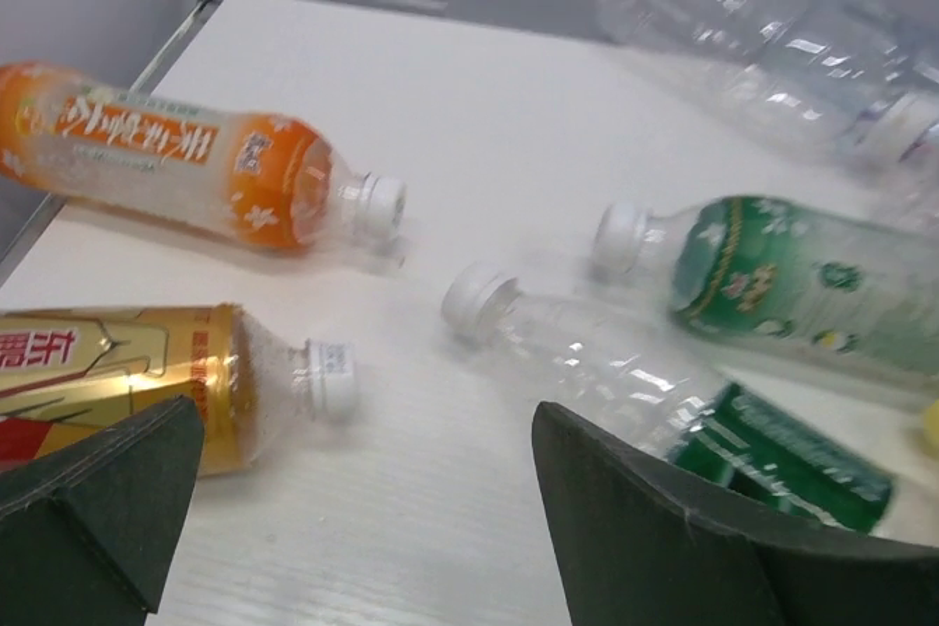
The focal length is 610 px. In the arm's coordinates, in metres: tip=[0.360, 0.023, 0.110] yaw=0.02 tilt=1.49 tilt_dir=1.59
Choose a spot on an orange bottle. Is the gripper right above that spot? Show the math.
Orange bottle: pixel (233, 174)
Going straight down, the gripper lands at: (371, 541)
Error right in the picture ≈ -0.066 m
Error up in the picture ≈ 0.148 m
Picture right, in the arm's axes = (cos(yaw), sin(yaw)) = (cos(0.02), sin(0.02)) = (1.000, 0.020)
Picture up, in the arm's axes = (-sin(yaw), cos(yaw)) = (-0.020, 1.000)
Move = error right * picture right + error up * picture up = -0.066 * (1.000, 0.020) + 0.148 * (-0.020, 1.000) = (-0.069, 0.147) m
Goal = tip + move = (0.360, 0.023) + (-0.069, 0.147) = (0.291, 0.170) m
Distance to move = sqrt((-0.069)^2 + 0.147^2) = 0.162 m
Lined up (within 0.02 m)? 0.162 >= 0.02, so no
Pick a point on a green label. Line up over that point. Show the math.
Green label: pixel (752, 448)
Going straight down, the gripper lands at: (371, 541)
Error right in the picture ≈ 0.124 m
Error up in the picture ≈ 0.014 m
Picture right, in the arm's axes = (cos(yaw), sin(yaw)) = (cos(0.02), sin(0.02)) = (1.000, 0.020)
Picture up, in the arm's axes = (-sin(yaw), cos(yaw)) = (-0.020, 1.000)
Move = error right * picture right + error up * picture up = 0.124 * (1.000, 0.020) + 0.014 * (-0.020, 1.000) = (0.124, 0.016) m
Goal = tip + move = (0.360, 0.023) + (0.124, 0.016) = (0.484, 0.039) m
Distance to move = sqrt(0.124^2 + 0.016^2) = 0.125 m
Lined up already (within 0.02 m)? 0.125 >= 0.02, so no
